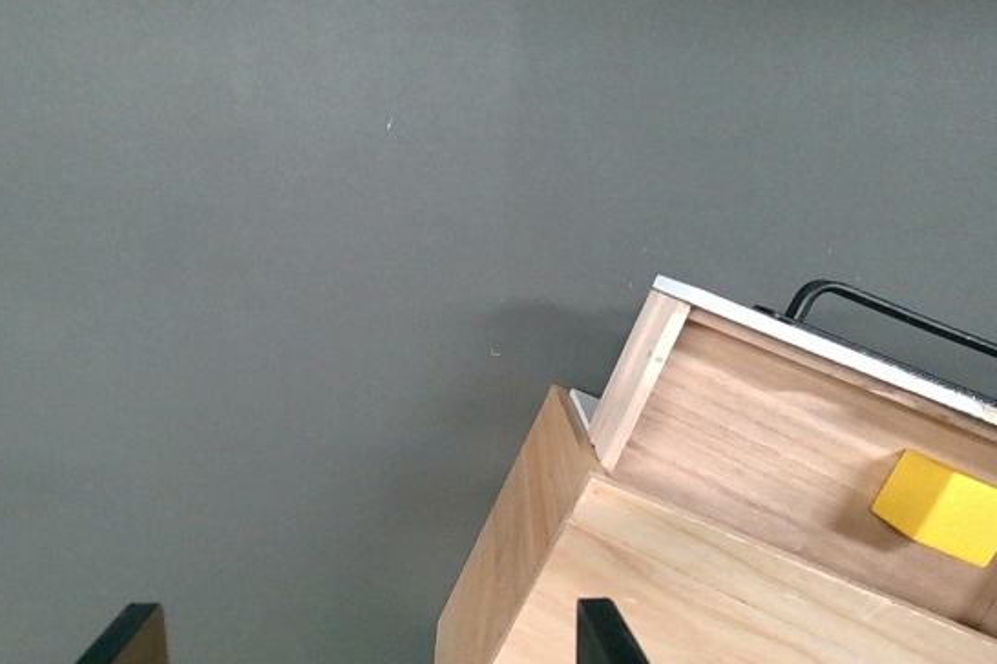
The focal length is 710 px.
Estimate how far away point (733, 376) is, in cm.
46.6
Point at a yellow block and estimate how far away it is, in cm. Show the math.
Location: (943, 508)
Opposite edges: (927, 543), (959, 473)
Size in the image = sqrt((959 - 927)^2 + (543 - 473)^2) = 77 px
Actual size ≈ 4.7 cm
Depth = focal length * actual size / size in the image = 710 * 4.7 / 77 = 43.3 cm
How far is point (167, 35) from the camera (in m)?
0.56
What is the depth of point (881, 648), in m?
0.41
